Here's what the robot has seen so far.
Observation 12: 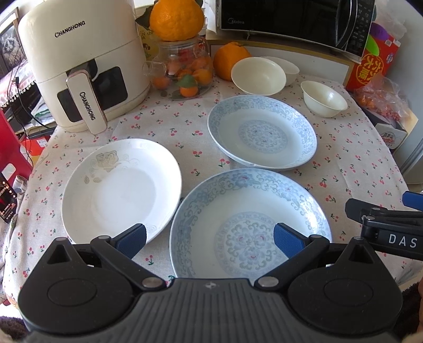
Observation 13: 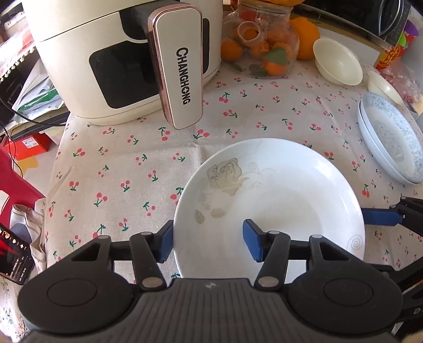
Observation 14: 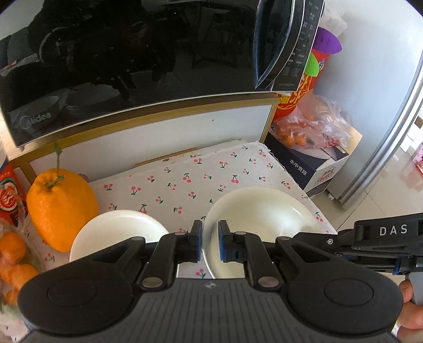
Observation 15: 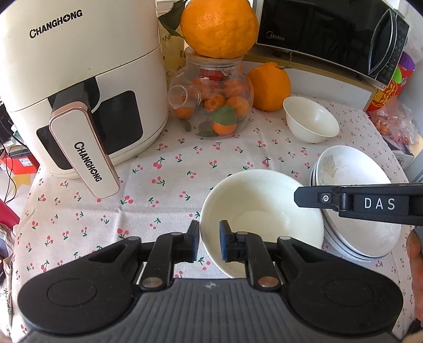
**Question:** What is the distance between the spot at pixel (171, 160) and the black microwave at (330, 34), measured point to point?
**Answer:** 42.5 cm

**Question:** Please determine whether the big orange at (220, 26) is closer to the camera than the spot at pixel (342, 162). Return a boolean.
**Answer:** true

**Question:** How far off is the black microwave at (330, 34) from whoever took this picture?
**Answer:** 27.5 cm

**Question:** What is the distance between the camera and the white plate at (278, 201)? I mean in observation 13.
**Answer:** 17.4 cm

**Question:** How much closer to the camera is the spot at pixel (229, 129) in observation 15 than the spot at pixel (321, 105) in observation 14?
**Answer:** 19.2 cm

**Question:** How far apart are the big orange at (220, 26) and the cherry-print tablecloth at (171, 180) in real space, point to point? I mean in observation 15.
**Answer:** 19.2 cm

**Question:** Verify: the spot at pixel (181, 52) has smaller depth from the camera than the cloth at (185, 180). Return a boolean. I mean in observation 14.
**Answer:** true

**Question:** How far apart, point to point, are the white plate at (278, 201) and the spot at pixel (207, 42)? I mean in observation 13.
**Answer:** 18.4 cm

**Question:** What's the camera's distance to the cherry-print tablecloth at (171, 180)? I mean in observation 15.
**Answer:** 24.9 cm

